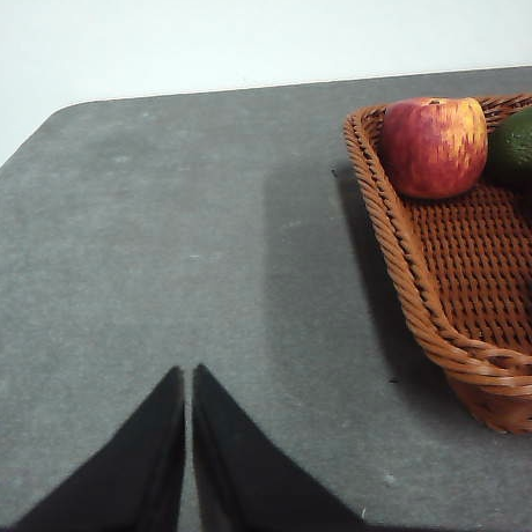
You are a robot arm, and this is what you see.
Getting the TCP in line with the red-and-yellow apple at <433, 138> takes 0.159m to the right and 0.022m up.
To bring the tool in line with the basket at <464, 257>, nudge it right.
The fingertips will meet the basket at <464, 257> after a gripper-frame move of 0.166m to the right, 0.043m down and 0.196m forward.
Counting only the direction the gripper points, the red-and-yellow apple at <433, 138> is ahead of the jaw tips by 0.246m.
